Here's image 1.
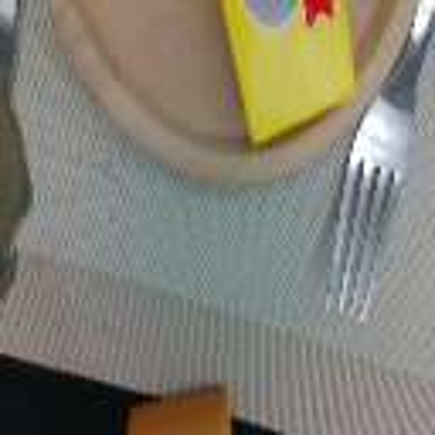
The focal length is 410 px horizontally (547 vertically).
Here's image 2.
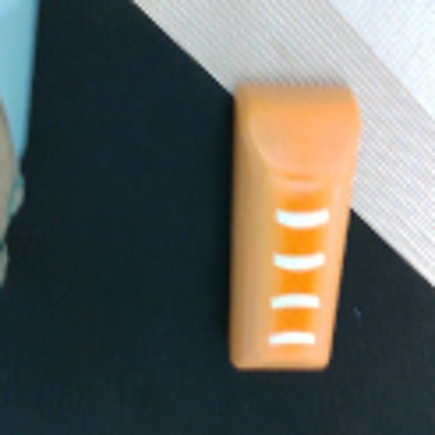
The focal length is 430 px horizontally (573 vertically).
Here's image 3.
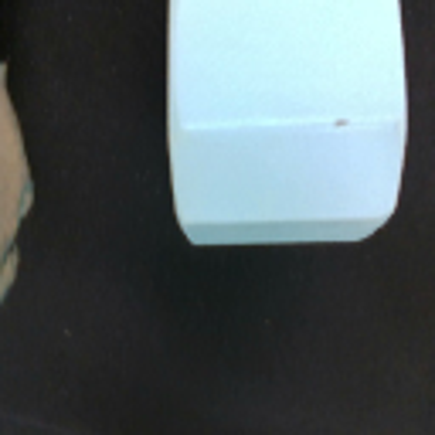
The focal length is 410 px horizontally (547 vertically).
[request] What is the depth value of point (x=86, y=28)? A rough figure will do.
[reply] 0.13 m
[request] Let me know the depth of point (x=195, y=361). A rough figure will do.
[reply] 0.17 m
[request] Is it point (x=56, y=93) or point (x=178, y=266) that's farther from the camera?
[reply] Point (x=178, y=266)
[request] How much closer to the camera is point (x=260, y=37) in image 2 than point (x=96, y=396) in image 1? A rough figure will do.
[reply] 0.05 m
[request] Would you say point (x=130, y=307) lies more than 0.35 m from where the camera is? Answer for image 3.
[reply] No
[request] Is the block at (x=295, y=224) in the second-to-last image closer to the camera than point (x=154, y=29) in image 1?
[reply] No
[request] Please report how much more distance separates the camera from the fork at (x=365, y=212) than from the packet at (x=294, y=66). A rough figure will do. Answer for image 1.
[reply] 0.04 m
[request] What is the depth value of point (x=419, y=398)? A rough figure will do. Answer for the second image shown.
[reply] 0.21 m
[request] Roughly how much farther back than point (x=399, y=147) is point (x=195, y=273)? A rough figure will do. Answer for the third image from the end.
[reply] 0.03 m
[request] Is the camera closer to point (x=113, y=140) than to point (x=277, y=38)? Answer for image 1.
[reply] No
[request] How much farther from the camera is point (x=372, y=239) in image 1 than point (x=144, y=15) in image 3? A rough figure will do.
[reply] 0.04 m
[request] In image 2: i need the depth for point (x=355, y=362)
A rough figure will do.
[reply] 0.21 m
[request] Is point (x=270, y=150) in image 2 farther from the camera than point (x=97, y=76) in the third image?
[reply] Yes
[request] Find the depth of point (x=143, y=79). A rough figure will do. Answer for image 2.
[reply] 0.17 m
